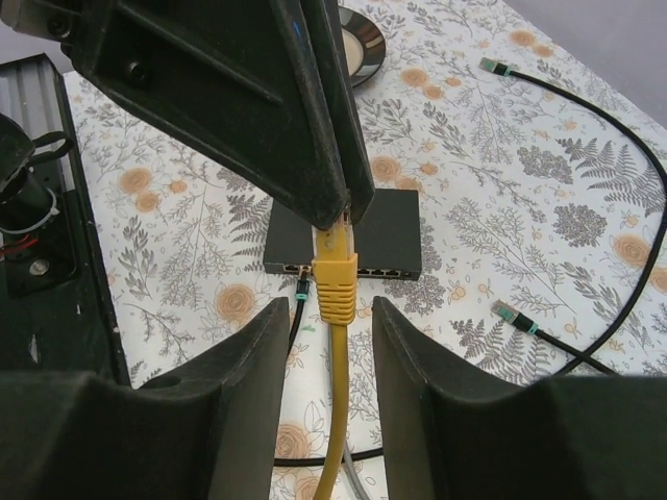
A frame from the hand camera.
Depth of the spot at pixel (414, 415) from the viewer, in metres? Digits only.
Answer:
0.07
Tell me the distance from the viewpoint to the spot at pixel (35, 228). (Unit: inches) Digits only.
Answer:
18
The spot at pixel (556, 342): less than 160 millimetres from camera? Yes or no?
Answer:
No
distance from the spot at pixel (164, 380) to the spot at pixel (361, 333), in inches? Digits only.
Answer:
13
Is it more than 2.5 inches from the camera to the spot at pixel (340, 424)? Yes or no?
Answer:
Yes
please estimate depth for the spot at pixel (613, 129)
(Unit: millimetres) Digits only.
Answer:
529
